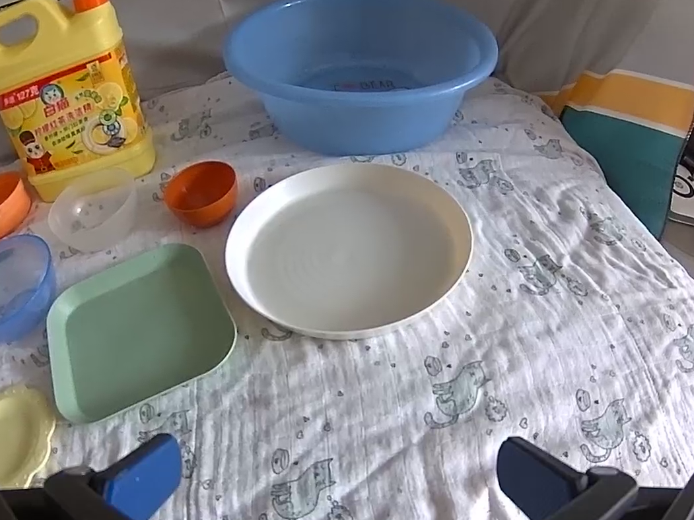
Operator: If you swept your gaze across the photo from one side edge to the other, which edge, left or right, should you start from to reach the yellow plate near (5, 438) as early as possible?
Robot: left
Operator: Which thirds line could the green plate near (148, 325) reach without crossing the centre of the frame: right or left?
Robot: left
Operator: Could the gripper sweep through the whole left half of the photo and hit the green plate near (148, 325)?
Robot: yes
